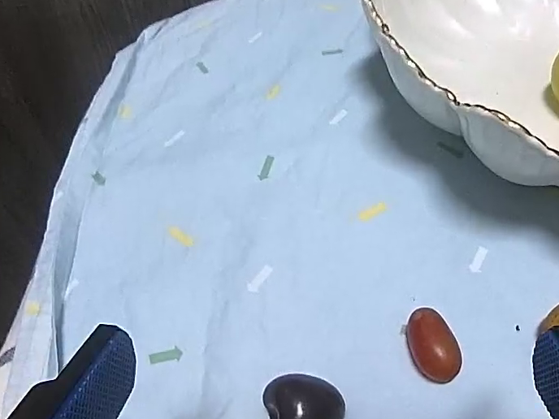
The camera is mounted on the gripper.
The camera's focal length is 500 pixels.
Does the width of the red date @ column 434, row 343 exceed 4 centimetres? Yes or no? No
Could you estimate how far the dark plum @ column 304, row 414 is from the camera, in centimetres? Approximately 15.5 centimetres.
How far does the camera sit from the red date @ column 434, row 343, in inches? Close to 7.0 inches.
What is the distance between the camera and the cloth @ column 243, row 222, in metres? It's 0.239 metres away.
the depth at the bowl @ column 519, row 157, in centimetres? The depth is 18.6 centimetres.
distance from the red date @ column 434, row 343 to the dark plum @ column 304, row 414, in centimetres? Straight line: 5.5 centimetres.
